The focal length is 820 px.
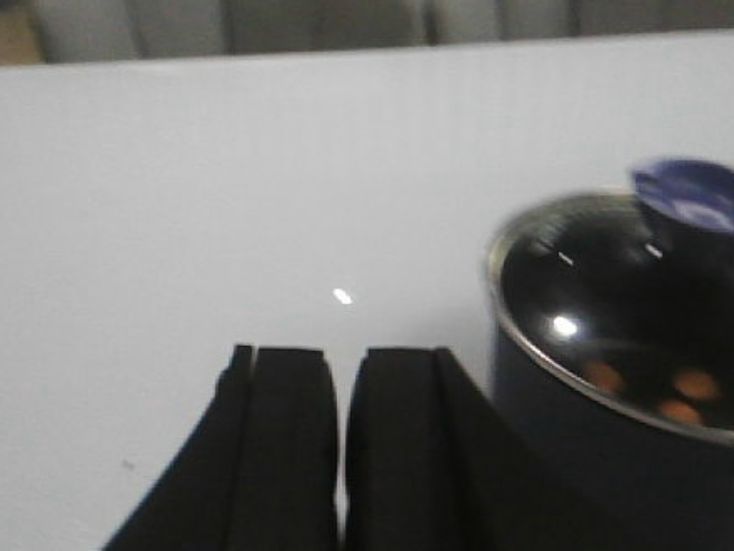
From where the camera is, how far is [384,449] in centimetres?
9.6

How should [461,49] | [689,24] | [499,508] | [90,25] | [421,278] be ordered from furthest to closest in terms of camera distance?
[689,24], [90,25], [461,49], [421,278], [499,508]

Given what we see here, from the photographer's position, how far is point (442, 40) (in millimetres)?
1060

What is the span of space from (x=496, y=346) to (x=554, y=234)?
7.6 centimetres

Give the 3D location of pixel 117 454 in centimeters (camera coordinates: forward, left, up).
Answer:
(39.8, 11.9, -8.5)

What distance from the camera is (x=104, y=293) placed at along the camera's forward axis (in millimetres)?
503

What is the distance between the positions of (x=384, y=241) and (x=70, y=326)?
20.7 cm

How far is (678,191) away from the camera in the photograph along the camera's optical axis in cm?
34.0

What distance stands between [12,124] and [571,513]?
2.337 feet

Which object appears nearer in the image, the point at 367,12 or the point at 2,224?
the point at 2,224

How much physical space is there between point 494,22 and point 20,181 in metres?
0.730

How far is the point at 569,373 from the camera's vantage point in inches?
12.33

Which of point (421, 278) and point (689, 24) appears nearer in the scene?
point (421, 278)

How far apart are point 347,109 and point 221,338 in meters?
0.338

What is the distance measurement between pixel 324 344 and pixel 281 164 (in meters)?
0.227

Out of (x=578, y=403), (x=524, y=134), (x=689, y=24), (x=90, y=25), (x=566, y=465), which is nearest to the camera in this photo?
(x=578, y=403)

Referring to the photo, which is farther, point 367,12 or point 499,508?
point 367,12

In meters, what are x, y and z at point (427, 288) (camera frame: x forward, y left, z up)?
(0.509, -0.038, -0.008)

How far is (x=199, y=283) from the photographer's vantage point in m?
0.512

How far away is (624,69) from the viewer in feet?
2.720

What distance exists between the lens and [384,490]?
90 millimetres

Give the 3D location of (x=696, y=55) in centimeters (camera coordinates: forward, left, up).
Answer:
(86.2, -34.7, 23.1)

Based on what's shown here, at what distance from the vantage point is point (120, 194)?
60.3cm
